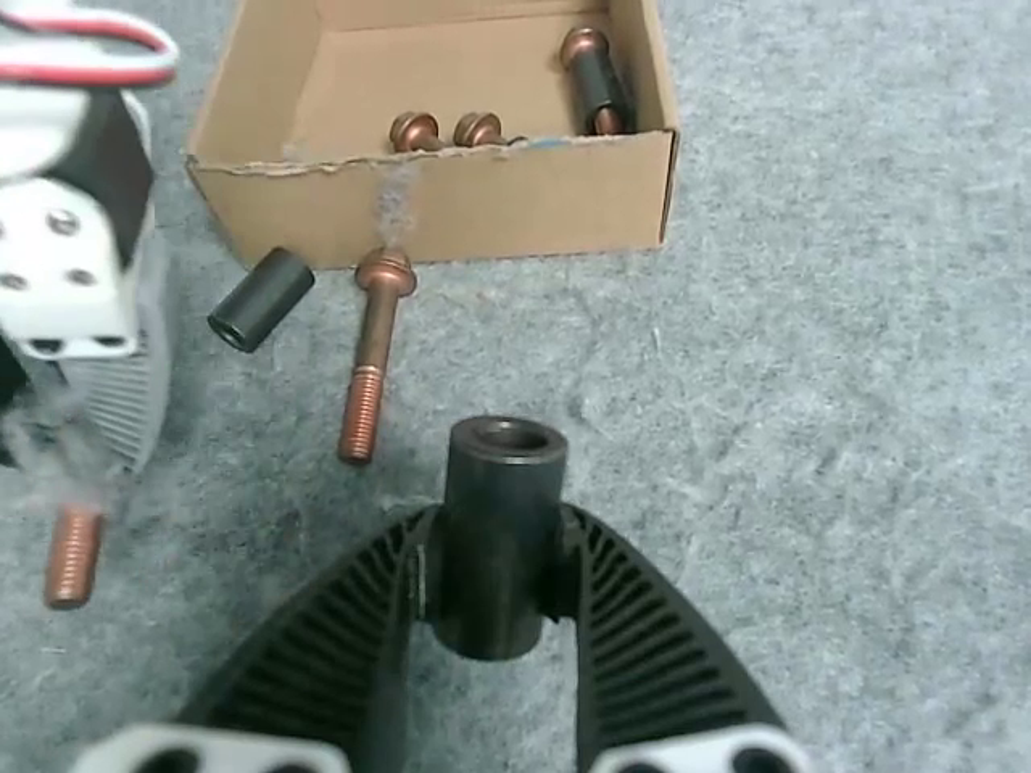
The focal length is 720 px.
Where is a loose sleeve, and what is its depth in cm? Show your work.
Pixel: (256, 300)
Edges: (224, 339), (301, 259)
Size in the image = sqrt((301 - 224)^2 + (339 - 259)^2) = 111 px
Physical size: about 3.7 cm
Distance from the camera = focal length * physical size / size in the image = 720 * 3.7 / 111 = 24.0 cm
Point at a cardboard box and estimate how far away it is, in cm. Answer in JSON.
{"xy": [437, 202], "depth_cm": 23.5}
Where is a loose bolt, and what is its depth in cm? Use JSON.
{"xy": [374, 355], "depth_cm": 23.0}
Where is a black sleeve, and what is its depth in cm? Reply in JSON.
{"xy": [505, 516], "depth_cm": 10.6}
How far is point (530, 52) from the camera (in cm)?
32.5
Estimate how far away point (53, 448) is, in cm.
16.0
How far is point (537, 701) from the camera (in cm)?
18.0
